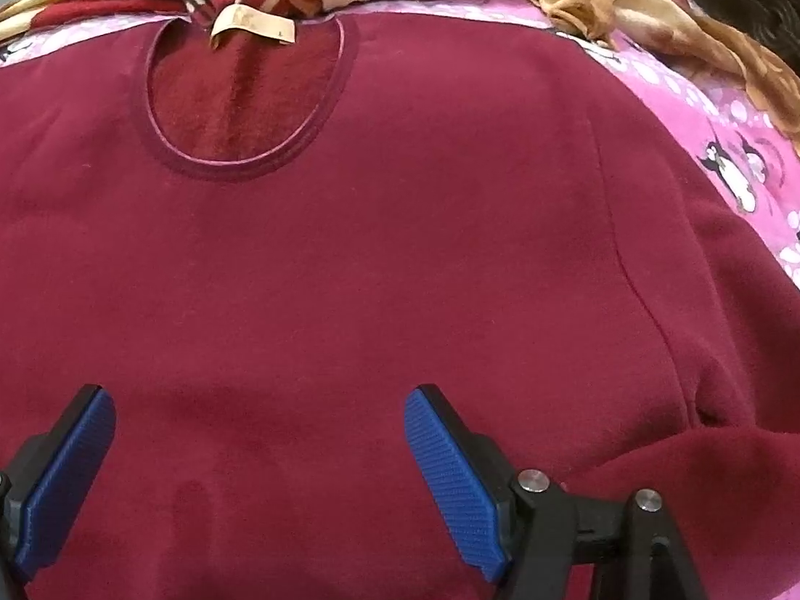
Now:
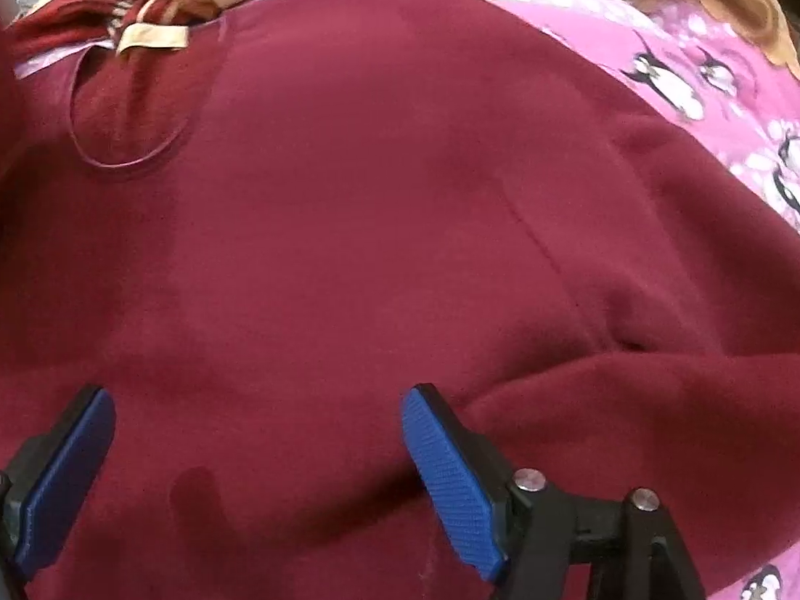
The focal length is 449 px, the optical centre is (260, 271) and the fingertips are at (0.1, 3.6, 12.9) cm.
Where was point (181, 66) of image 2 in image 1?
[290, 63]
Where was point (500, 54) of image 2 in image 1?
[619, 125]
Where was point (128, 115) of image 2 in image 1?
[231, 106]
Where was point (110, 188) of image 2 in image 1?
[200, 187]
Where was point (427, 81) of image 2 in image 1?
[561, 140]
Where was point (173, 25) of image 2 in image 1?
[277, 16]
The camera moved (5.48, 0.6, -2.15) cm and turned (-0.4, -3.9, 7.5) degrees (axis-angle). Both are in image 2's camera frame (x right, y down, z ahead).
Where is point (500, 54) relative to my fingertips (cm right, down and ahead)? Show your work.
Same point in image 1: (619, 125)
Lens distortion: too large to triangulate
Depth ≈ 14.8 cm
Right of the camera ≈ 9.8 cm
Down from the camera ≈ -8.9 cm
Offset = (right, down, depth) − fingertips = (9.8, -8.9, 14.8) − (0.1, 3.6, 12.9) = (9.7, -12.5, 1.9) cm
Would closing now pinch that exact spot? no
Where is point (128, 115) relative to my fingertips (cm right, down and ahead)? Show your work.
Same point in image 1: (231, 106)
Lens distortion: small
Without the rotation = (231, 106) rotated by (0.4, 3.9, -7.5) degrees = (240, 106)
Disparity in x = 240 − 128 = 112 px
Pixels from centre = 240 − 260 = -20 px
Depth = (focal length × move right − pixels from centre × move ahead) ÷ disparity = (449 × 5.48 − (-20) × (-2.15)) ÷ 112 = (2460.52 − 43) ÷ 112 = 2417.52 ÷ 112 = 21.6 cm
Right of the camera ≈ -6.8 cm
Down from the camera ≈ -8.1 cm
Offset = (right, down, depth) − fingertips = (-6.8, -8.1, 21.6) − (0.1, 3.6, 12.9) = (-6.9, -11.7, 8.7) cm
Would closing now pinch that exact spot? no
